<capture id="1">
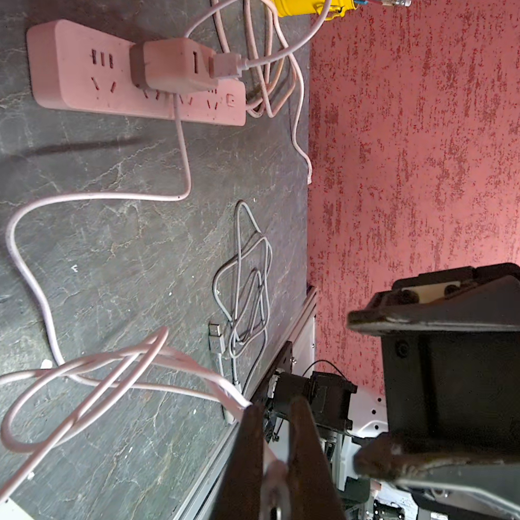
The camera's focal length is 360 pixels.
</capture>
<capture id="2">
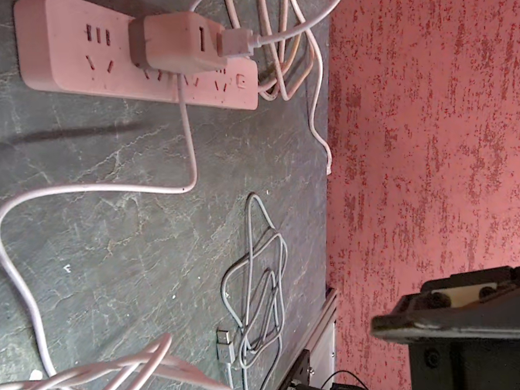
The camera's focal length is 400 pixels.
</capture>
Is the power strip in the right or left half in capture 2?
left
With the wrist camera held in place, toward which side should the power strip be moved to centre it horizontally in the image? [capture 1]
right
